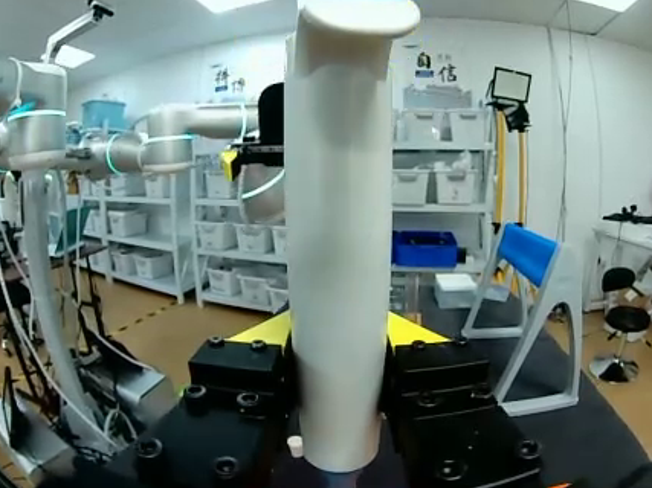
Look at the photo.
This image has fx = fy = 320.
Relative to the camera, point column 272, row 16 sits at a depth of 2358mm.
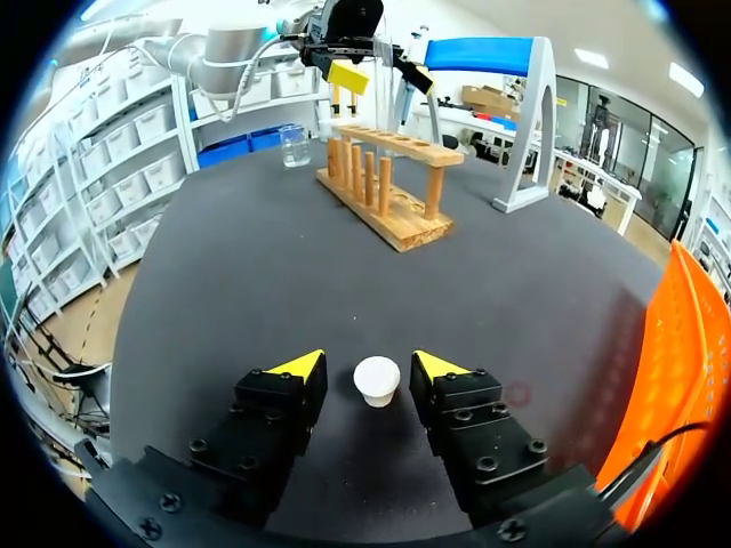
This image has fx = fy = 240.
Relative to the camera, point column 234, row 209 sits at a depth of 312mm.
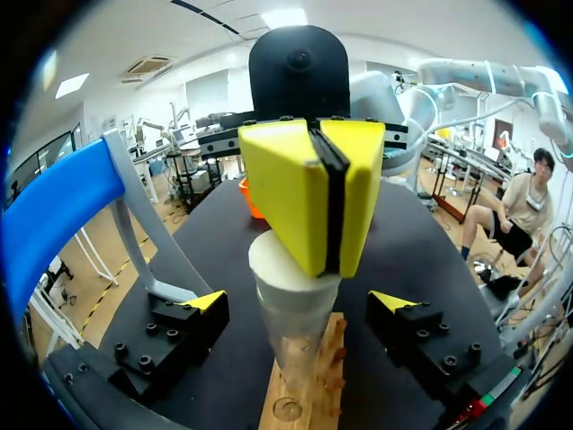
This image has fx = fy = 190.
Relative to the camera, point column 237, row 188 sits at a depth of 623mm.
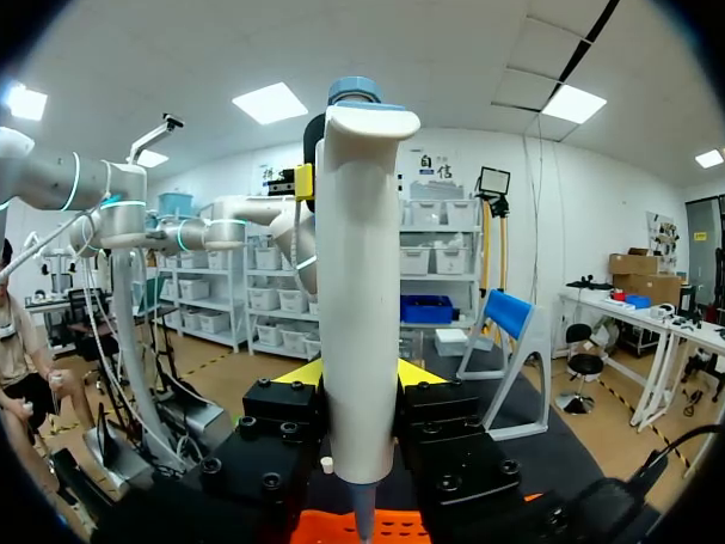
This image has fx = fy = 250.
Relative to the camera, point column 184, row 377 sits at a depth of 1814mm.
